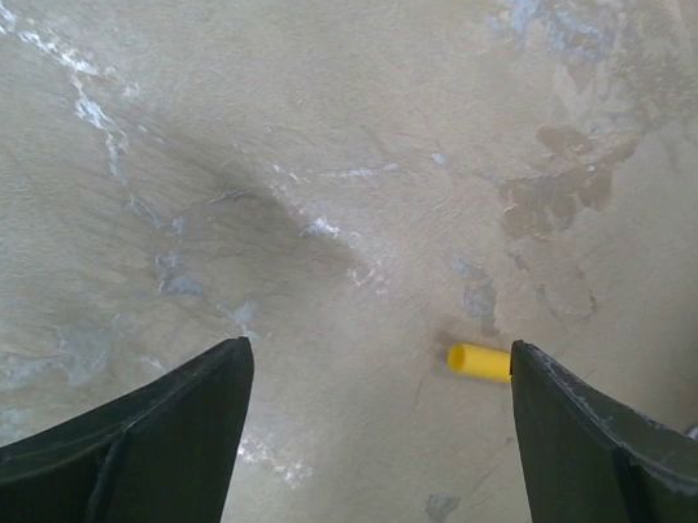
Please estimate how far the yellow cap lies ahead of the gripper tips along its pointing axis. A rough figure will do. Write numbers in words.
Three centimetres
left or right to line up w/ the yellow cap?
Right
